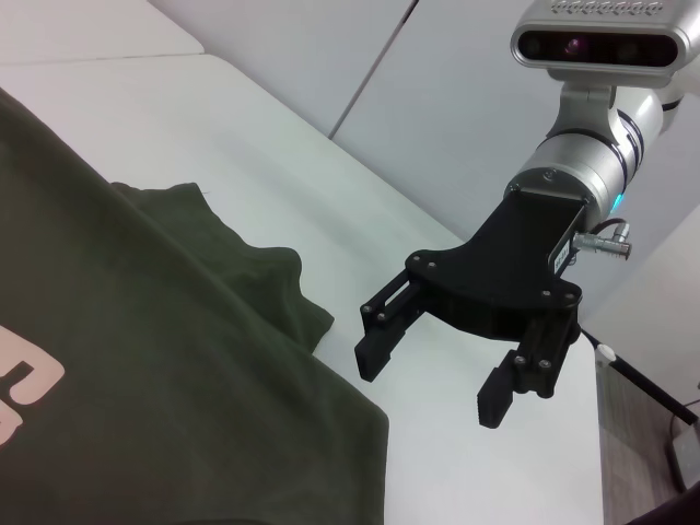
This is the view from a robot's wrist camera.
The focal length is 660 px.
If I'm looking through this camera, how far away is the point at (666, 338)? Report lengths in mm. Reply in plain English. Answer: The camera sees the point at (666, 338) at a depth of 2270 mm.
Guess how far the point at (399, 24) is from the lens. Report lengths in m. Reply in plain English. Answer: From the lens, the point at (399, 24) is about 0.763 m away.
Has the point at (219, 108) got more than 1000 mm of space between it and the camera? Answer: no
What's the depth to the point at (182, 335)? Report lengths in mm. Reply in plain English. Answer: From where the picture was taken, the point at (182, 335) is about 396 mm away.
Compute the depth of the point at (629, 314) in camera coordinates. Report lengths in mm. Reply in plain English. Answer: Measured from the camera, the point at (629, 314) is 2289 mm away.
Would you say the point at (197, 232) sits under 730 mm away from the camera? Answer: yes
